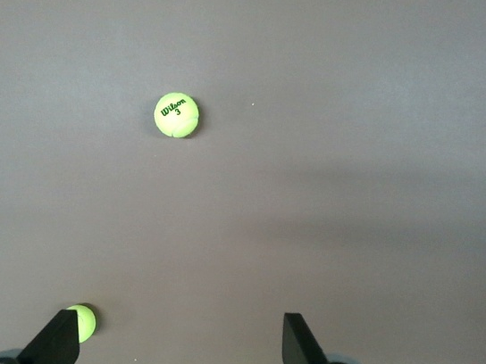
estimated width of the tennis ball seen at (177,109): 0.068 metres.
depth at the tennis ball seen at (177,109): 0.515 metres.
